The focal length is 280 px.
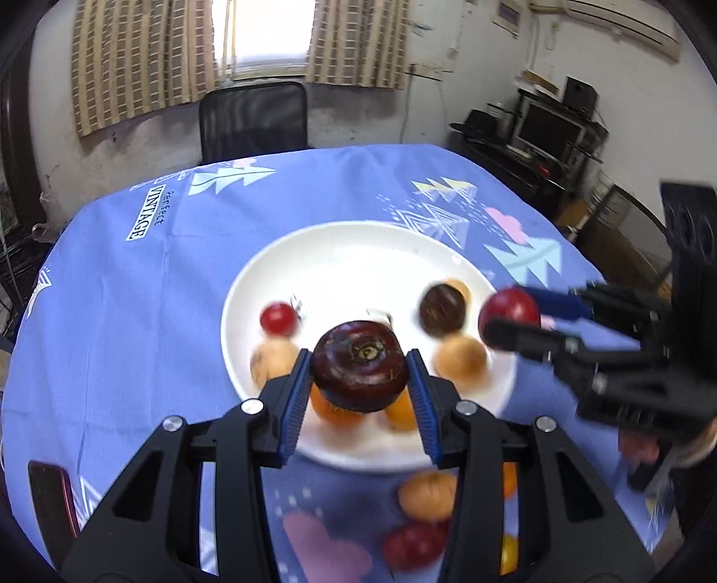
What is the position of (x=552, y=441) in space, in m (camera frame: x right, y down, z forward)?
(0.055, 0.044, 0.054)

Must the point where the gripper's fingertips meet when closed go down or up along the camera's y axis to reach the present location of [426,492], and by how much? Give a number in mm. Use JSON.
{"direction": "down", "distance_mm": 92}

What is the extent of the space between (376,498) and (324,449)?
0.06m

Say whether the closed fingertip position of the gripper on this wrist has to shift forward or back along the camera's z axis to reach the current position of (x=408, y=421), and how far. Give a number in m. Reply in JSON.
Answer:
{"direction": "forward", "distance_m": 0.032}

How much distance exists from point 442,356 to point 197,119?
1287 mm

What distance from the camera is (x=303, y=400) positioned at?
96 millimetres

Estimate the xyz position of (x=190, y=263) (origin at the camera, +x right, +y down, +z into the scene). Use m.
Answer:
(-0.197, -0.024, 0.280)

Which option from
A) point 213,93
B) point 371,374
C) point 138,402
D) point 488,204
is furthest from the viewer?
point 213,93

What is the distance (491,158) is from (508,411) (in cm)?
139.5

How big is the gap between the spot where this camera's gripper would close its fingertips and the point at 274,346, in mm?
76

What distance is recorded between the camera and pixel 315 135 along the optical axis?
3.990 feet

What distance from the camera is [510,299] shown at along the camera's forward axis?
13.7 centimetres

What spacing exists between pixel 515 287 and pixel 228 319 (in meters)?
0.21

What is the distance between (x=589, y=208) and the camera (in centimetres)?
108.5

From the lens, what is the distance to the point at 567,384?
0.286 feet

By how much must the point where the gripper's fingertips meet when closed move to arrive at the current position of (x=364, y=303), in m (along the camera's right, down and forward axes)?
(0.007, -0.016, 0.138)

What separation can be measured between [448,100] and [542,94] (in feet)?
1.94

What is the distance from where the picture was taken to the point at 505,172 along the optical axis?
115.4 centimetres

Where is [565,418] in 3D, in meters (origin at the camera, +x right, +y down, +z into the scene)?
(0.205, 0.132, 0.190)

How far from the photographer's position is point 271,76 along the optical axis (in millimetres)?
904

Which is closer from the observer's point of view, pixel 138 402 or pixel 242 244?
pixel 138 402

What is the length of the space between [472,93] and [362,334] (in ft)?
5.81

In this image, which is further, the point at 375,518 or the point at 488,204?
the point at 488,204

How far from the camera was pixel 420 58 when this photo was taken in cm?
105.0

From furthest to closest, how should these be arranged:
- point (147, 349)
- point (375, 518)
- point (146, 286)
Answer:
point (146, 286) > point (147, 349) > point (375, 518)

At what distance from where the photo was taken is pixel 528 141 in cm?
131.1

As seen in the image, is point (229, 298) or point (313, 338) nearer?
point (229, 298)
